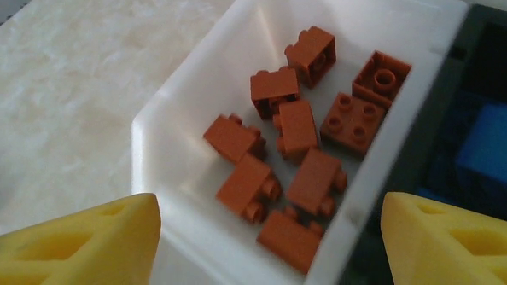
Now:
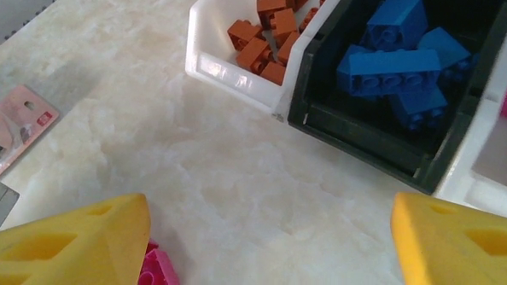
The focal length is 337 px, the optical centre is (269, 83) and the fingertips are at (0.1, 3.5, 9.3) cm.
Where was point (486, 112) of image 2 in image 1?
out of view
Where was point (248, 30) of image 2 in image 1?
[237, 138]
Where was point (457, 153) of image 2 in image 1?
out of view
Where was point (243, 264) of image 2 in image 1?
out of view
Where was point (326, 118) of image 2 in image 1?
out of view
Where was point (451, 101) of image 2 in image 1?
out of view
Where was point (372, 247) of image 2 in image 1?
out of view
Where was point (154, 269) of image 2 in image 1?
out of view
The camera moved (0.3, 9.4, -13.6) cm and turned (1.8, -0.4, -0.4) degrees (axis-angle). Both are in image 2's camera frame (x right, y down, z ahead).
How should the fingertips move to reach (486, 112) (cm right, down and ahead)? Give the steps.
In image 1: out of view, so can't triangulate
Depth ≈ 20.1 cm
Right of the camera ≈ 13.2 cm
Down from the camera ≈ 1.7 cm
Offset = (right, down, depth) − fingertips = (13.2, 1.7, 20.1) − (0.1, 3.5, 9.3) = (13.1, -1.8, 10.8) cm
Would the fingertips close on that exact spot? no
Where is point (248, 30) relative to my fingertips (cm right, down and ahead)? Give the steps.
In image 1: (237, 138)
Lens distortion: small
Without the rotation = (237, 138) rotated by (-1.8, 0.4, 0.4) degrees = (239, 149)
Parallax in y = 149 − 30 = 119 px
Pixels from centre = 149 − 83 = 66 px
Depth = (focal length × move down − pixels from centre × move ahead) / parallax = (337 × 9.4 − 66 × (-13.6)) / 119 = (3167.8 − (-897.6)) / 119 = 4065.4 / 119 = 34.2 cm
Right of the camera = (x − centre x) × depth / focal length = (248 − 269) × 34.2 / 337 = -2.1 cm
Down from the camera = (y − centre y) × depth / focal length = (30 − 83) × 34.2 / 337 = -5.4 cm
Offset = (right, down, depth) − fingertips = (-2.1, -5.4, 34.2) − (0.1, 3.5, 9.3) = (-2.2, -8.9, 24.9) cm
Would the fingertips close on that exact spot? no
